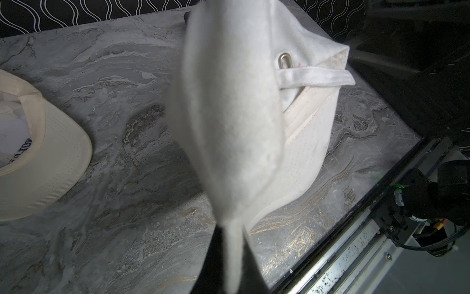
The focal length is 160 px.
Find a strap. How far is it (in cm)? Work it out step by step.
Location: (314, 77)
Edge pixels: (315, 67), (316, 86)
Apparent size = sqrt((316 - 315)**2 + (86 - 67)**2) = 19 px
Real size ~ 1.7 cm
Distance = focal length * real size / apparent size = 160 * 1.7 / 19 = 14.3 cm
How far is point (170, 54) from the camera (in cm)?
43.7
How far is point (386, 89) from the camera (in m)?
0.486
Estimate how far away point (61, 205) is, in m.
0.267
